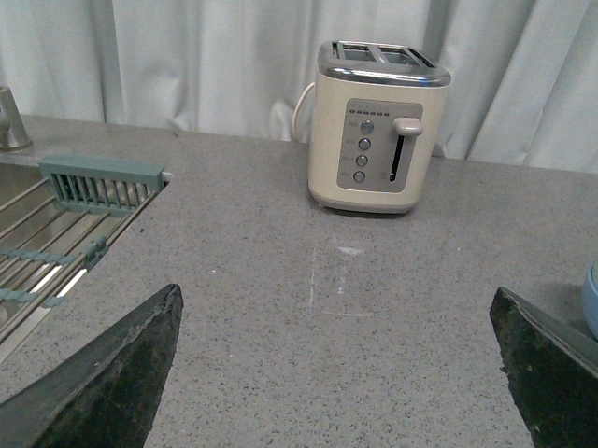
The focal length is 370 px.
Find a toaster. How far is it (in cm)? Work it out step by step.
Position in the image: (380, 93)
Edges: (312, 122), (436, 133)
Apparent size = √((436 − 312)² + (133 − 122)²) = 124 px
Actual size ≈ 14.6 cm
Depth = focal length × actual size / apparent size = 370 × 14.6 / 124 = 43.6 cm
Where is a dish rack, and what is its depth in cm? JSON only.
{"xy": [59, 238], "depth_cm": 57.1}
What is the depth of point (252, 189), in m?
0.557
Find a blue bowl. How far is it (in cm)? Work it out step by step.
Position in the image: (590, 289)
Edges: (590, 268), (590, 328)
Apparent size = 328 − 268 = 60 px
Actual size ≈ 5.6 cm
Depth = focal length × actual size / apparent size = 370 × 5.6 / 60 = 34.5 cm
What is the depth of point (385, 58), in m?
0.469
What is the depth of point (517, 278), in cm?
41.3
